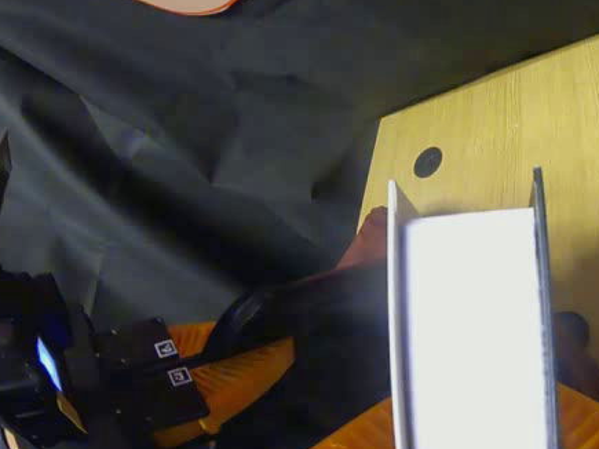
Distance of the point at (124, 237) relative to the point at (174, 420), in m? Around 0.700 m.
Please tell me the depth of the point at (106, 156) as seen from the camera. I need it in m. Around 0.799 m.
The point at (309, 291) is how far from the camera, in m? Around 0.264 m.
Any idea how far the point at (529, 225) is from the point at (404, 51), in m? Around 0.525 m.
